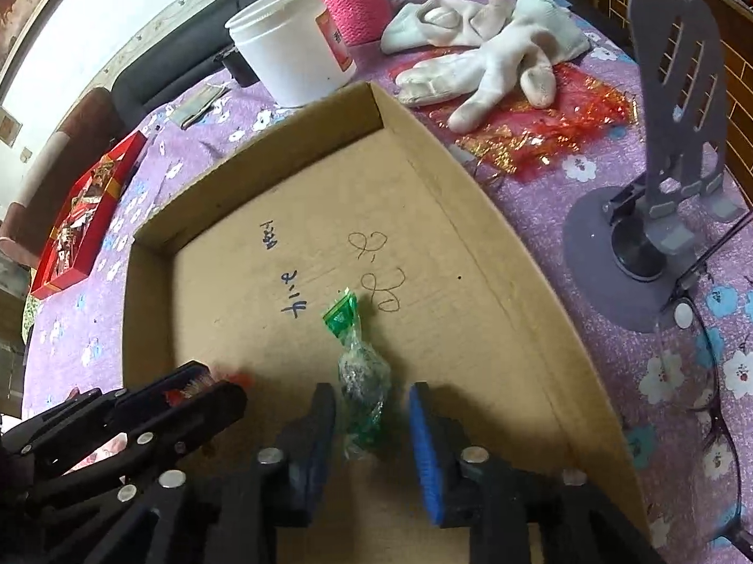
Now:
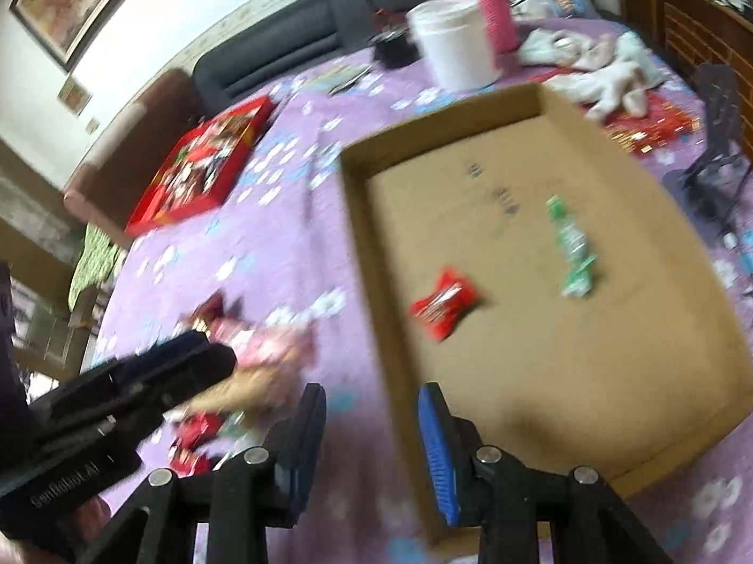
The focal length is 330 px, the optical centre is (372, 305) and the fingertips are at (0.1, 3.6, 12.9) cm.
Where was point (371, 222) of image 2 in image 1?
[169, 314]
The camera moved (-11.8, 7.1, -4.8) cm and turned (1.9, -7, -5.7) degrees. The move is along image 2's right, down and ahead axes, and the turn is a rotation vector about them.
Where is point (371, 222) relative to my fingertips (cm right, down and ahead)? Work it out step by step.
Same point in image 1: (169, 314)
Lens distortion: too large to triangulate
Depth by eye ≈ 26.2 cm
Right of the camera ≈ -0.1 cm
Down from the camera ≈ -6.8 cm
From the fingertips = (right, down, depth) - fingertips = (-0.1, -6.8, 26.2) - (0.1, 3.6, 12.9) = (-0.2, -10.4, 13.3) cm
Between the fingers? no
